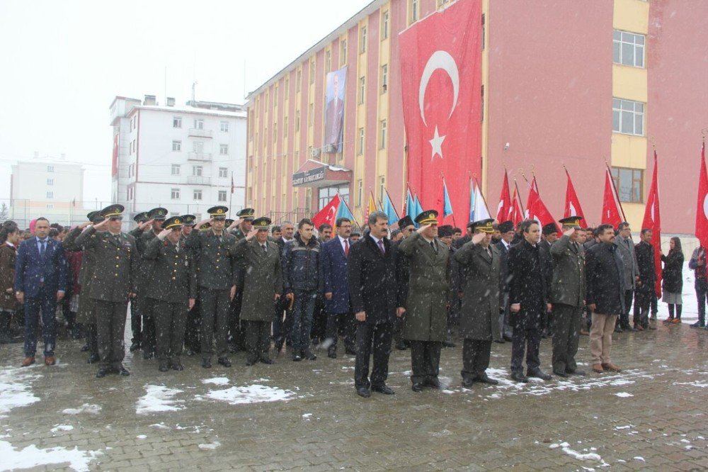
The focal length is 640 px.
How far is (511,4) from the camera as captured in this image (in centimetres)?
2472

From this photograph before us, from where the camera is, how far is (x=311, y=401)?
262 inches

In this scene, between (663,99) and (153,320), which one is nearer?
(153,320)

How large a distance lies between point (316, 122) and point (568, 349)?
33.7 m

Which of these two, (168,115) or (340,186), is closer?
(340,186)

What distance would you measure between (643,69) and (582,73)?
3.72m

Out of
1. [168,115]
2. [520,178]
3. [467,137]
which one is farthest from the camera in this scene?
[168,115]

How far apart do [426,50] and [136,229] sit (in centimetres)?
1507

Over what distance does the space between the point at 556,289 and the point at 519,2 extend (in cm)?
1965

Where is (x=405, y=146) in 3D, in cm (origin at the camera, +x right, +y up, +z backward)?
(241, 420, -3020)

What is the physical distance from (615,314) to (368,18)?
29065mm

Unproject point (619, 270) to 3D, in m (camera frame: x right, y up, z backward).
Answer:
(4.07, -0.53, -9.88)

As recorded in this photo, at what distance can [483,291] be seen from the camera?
7578 millimetres

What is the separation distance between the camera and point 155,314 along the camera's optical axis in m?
8.45

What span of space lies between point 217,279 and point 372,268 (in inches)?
110

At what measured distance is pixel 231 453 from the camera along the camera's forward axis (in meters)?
5.04

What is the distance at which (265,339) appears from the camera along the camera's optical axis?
8.91 m

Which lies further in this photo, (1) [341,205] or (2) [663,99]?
(2) [663,99]

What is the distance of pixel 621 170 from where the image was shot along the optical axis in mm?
28078

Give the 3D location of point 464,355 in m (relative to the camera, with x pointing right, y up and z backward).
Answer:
(1.31, -1.41, -7.64)

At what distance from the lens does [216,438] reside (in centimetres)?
539

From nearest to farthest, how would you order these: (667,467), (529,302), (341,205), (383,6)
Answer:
1. (667,467)
2. (529,302)
3. (341,205)
4. (383,6)

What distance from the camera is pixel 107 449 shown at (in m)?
5.06
